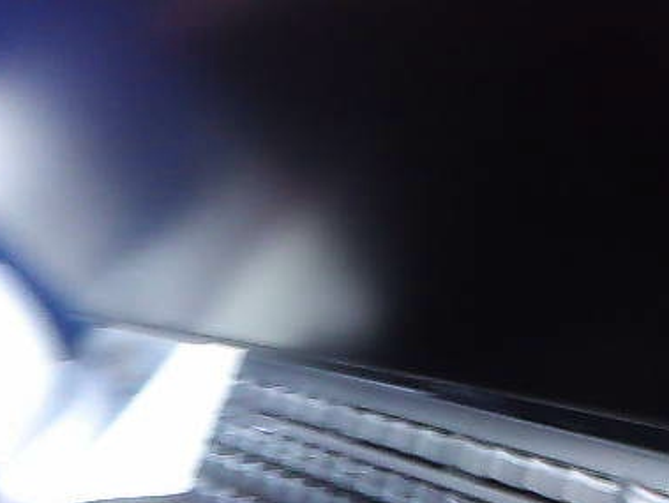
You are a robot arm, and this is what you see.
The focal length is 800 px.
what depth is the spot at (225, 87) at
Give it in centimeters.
24.0 centimeters
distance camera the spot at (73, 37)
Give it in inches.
10.4 inches
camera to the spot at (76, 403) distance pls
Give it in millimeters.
752 millimeters
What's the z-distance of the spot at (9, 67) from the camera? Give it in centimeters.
30.7 centimeters
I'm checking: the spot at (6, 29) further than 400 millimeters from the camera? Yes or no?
no
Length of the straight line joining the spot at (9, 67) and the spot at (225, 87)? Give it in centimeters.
11.3 centimeters
